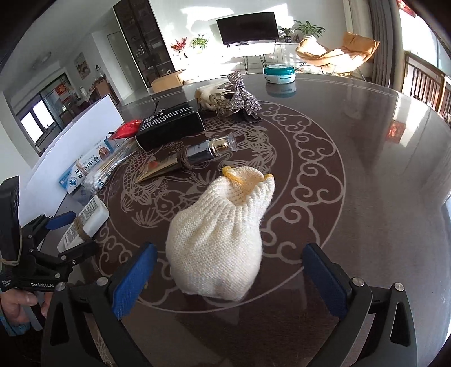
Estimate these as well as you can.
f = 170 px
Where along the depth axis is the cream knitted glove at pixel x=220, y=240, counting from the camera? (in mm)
89 mm

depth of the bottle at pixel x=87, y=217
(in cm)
16.5 cm

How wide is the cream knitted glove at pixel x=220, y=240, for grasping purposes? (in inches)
2.2 in

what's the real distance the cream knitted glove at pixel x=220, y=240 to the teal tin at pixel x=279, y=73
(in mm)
352 mm

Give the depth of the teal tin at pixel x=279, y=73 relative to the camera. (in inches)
11.2 in

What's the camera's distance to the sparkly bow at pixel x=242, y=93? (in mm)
200 mm

